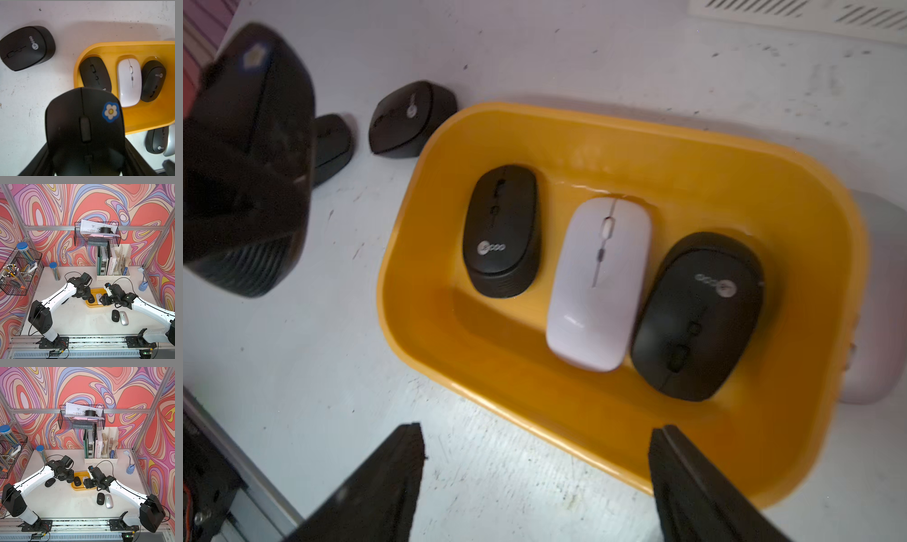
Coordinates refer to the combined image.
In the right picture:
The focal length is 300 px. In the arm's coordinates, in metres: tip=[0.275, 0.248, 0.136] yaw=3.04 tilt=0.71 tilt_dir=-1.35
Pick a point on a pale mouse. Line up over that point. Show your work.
Pale mouse: at (883, 299)
Going straight down, the gripper lands at: (589, 388)
Offset right in the image ≈ 0.172 m
Offset up in the image ≈ 0.052 m
Image right, in the arm's axes = (cos(yaw), sin(yaw)) = (cos(3.04), sin(3.04)) = (-0.995, 0.101)
Image up, in the arm's axes = (-sin(yaw), cos(yaw)) = (-0.101, -0.995)
Move = offset right × image right + offset up × image up = 0.172 × (-0.995, 0.101) + 0.052 × (-0.101, -0.995) = (-0.176, -0.034) m
New position = tip + move = (0.275, 0.248) + (-0.176, -0.034) = (0.099, 0.214) m
Length of the move = √((-0.176)² + (-0.034)²) = 0.179 m
Lined up to begin with (within 0.02 m)? 0.179 ≥ 0.02, so no
